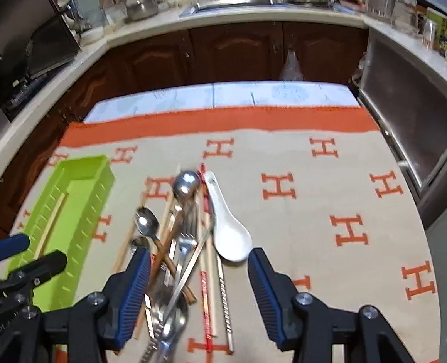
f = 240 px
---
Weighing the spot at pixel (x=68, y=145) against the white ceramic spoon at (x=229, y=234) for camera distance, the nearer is the white ceramic spoon at (x=229, y=234).
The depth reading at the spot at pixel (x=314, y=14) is 69.7 centimetres.
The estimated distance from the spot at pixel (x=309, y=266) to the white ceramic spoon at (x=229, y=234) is 10.3 centimetres.
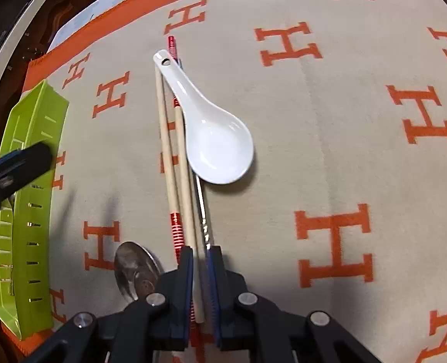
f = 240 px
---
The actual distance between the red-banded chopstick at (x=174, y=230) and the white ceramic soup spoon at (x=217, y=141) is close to 6.3 centimetres.
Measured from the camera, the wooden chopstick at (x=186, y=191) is 15.1 centimetres away.
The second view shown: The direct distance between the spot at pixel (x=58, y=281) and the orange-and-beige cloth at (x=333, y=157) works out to 26.6 centimetres.
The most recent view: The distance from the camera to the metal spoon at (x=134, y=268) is 14.5 centimetres.
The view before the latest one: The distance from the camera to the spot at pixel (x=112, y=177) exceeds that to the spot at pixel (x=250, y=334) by 15.1 centimetres.
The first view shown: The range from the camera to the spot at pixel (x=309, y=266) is 24.3 centimetres.
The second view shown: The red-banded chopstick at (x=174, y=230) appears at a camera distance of 14.7 centimetres.
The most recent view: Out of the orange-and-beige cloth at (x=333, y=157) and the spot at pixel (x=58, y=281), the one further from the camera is the spot at pixel (x=58, y=281).
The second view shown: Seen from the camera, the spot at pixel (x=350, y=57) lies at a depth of 13.9 centimetres.
